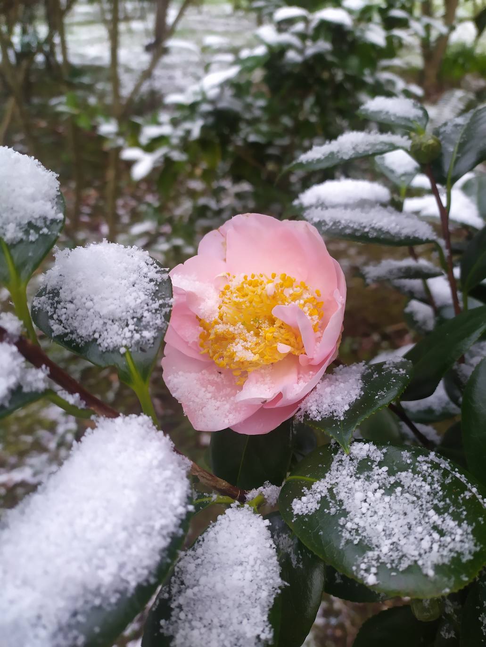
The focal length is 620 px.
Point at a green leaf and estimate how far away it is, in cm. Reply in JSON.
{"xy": [94, 348], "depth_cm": 18.8}
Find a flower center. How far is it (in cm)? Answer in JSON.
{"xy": [257, 322], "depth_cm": 22.6}
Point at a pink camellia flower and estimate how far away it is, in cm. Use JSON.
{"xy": [253, 324], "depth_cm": 22.5}
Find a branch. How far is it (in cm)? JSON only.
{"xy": [446, 238], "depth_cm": 28.2}
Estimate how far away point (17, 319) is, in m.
0.181
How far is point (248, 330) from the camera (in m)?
0.225
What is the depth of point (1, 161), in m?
0.185
